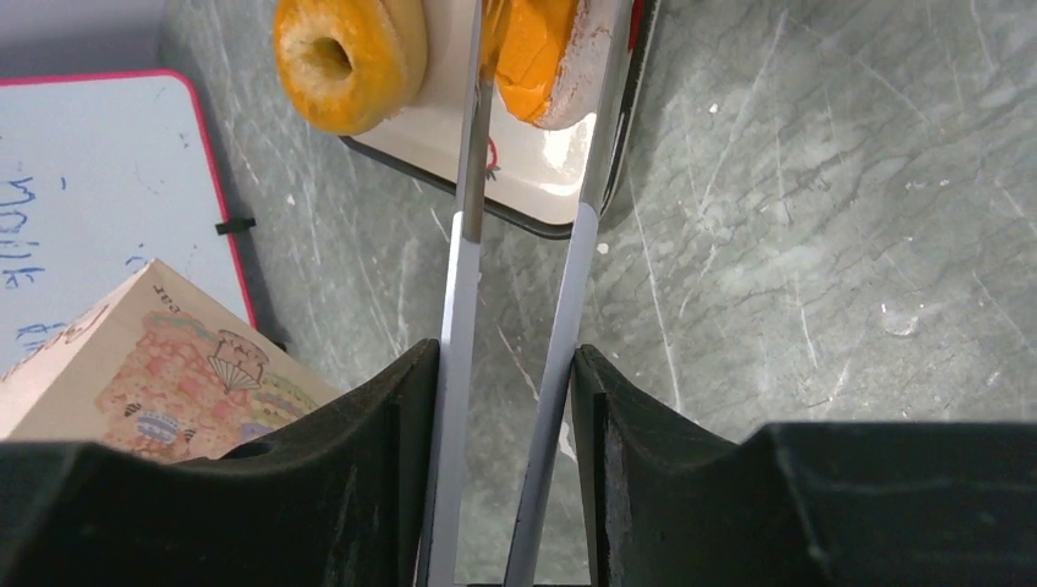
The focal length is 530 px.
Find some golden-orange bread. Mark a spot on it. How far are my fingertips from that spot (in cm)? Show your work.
Where the fingertips would meet: at (507, 357), depth ≈ 14.9 cm
Golden-orange bread: at (351, 43), depth ≈ 28.2 cm
Forward = object depth - fingertip depth = 28.2 - 14.9 = 13.3 cm
Right of the fingertips ≈ -8.9 cm
Down from the fingertips ≈ -15.1 cm
Total distance = √(forward² + right² + down²) = √(13.3² + (-8.9)² + (-15.1)²) = 22.0 cm
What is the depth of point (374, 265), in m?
0.471
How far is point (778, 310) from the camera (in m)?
0.256
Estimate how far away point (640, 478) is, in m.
0.070
